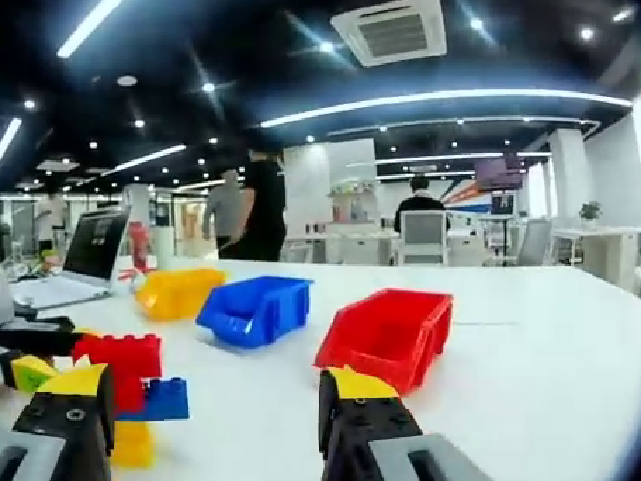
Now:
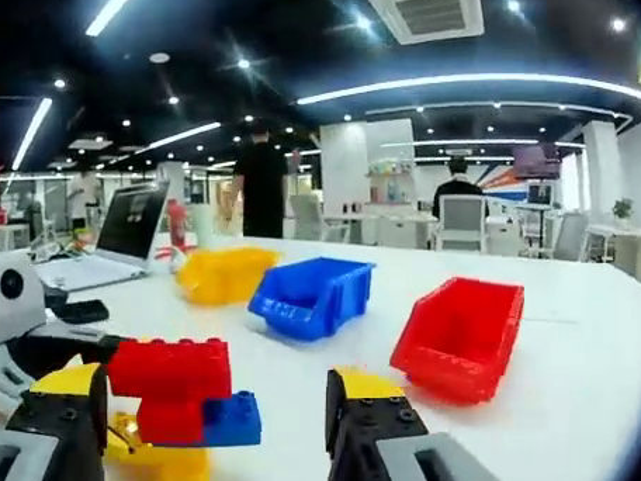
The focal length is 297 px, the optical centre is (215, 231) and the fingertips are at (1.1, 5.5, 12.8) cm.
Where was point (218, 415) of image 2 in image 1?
[153, 394]
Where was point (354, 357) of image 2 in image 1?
[295, 363]
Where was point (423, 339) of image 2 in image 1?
[346, 343]
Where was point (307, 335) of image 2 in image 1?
[248, 343]
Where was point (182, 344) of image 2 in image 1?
[126, 338]
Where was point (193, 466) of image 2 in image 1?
[137, 437]
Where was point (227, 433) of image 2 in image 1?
[161, 409]
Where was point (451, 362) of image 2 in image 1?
[372, 362]
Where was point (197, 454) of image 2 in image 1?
[140, 427]
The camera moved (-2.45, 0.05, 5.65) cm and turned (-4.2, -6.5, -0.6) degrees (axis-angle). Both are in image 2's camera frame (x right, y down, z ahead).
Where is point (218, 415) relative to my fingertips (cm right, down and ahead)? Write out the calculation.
In image 1: (153, 394)
Lens distortion: large, but it mostly cancels out here
Corrected for the turn = (153, 394) rotated by (4.2, 6.5, 0.6) degrees = (188, 364)
Disparity in y = 364 - 415 = -51 px
Pixels from centre = 364 - 231 = 133 px
Depth = (focal length * move down - pixels from centre * move ahead) / disparity = (297 * 0.05 - 133 * 5.65) / (-51) = (14.85 - 751.45) / (-51) = -736.6 / (-51) = 14.4 cm
Right of the camera: about 0.2 cm
Down from the camera: about 10.4 cm
From the fingertips = (right, down, depth) - fingertips = (0.2, 10.4, 14.4) - (1.1, 5.5, 12.8) = (-0.9, 4.9, 1.6) cm
Between the fingers? no
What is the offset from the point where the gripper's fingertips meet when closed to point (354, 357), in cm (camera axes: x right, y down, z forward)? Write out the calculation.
In image 1: (295, 363)
Lens distortion: too large to triangulate
Estimated depth: about 28.8 cm
Right of the camera: about 15.9 cm
Down from the camera: about 14.4 cm
From the fingertips = (right, down, depth) - fingertips = (15.9, 14.4, 28.8) - (1.1, 5.5, 12.8) = (14.8, 8.9, 16.0) cm
Between the fingers? no
